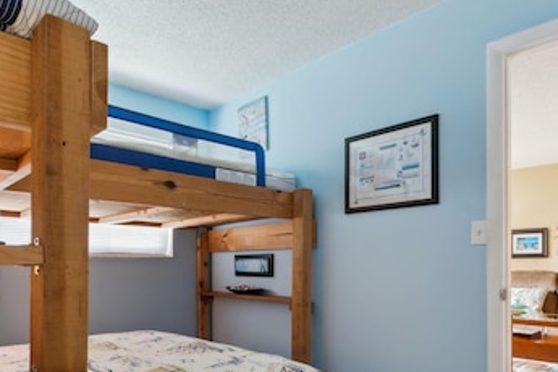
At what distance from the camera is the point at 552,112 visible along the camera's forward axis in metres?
4.17

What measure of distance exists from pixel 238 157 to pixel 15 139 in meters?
2.70

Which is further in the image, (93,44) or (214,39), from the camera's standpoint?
(214,39)

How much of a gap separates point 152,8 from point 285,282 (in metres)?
1.87

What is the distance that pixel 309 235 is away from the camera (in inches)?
111

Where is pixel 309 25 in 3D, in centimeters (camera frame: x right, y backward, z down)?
(16, -267, -88)

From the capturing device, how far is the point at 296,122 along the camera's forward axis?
3.18 metres

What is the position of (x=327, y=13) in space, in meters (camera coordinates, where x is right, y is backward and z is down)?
(0.24, -2.57, -0.90)

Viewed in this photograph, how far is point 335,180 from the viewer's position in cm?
290

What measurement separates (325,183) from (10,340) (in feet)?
7.27

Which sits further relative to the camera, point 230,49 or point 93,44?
point 230,49

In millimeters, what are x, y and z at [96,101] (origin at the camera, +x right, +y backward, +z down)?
(-318, -779, -142)

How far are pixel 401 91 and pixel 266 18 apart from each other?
0.85m

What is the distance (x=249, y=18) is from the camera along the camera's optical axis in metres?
2.57

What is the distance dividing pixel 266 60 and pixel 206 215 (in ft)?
3.59

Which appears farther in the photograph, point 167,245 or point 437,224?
point 167,245

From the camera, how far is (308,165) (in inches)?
121

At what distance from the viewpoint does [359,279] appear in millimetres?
2661

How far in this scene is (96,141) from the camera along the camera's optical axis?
2032 mm

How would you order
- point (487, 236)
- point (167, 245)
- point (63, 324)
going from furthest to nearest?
point (167, 245)
point (487, 236)
point (63, 324)

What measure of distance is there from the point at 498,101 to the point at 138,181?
1.72 meters

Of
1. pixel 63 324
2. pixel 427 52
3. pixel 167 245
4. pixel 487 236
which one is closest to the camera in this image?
pixel 63 324

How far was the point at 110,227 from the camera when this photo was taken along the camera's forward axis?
10.6 feet
